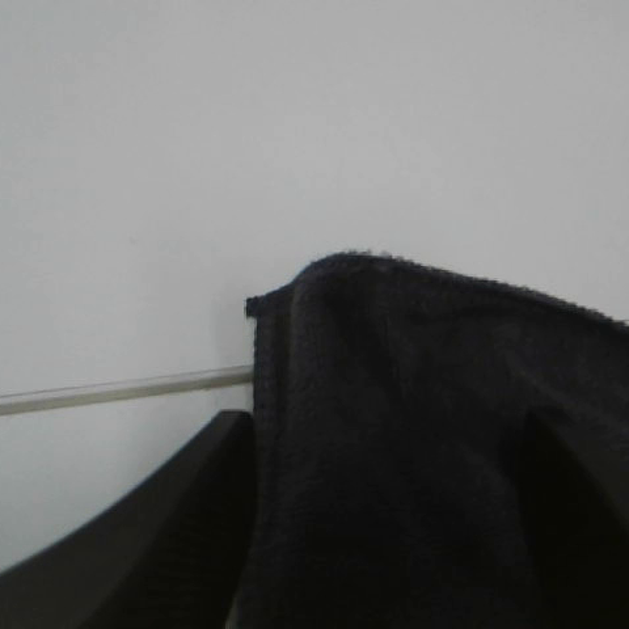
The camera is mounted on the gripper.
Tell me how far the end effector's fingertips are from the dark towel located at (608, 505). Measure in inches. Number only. 1.8
